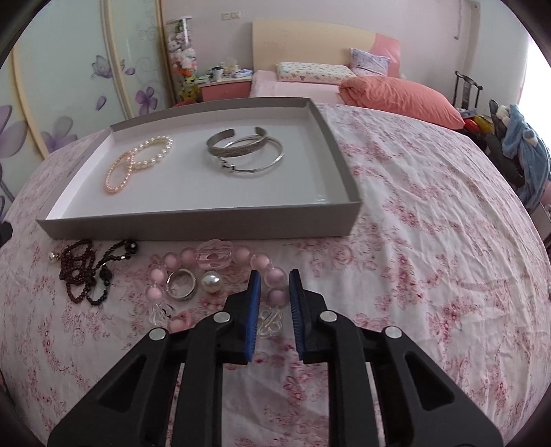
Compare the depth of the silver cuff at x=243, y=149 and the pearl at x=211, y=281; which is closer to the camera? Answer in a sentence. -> In the depth comparison of the silver cuff at x=243, y=149 and the pearl at x=211, y=281, the closer one is the pearl.
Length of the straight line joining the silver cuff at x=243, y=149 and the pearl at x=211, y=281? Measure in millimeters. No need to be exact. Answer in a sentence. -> The pearl at x=211, y=281 lies at a distance from the silver cuff at x=243, y=149 of about 127 millimeters.
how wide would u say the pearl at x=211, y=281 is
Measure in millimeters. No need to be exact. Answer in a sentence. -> The pearl at x=211, y=281 is approximately 13 millimeters in width.
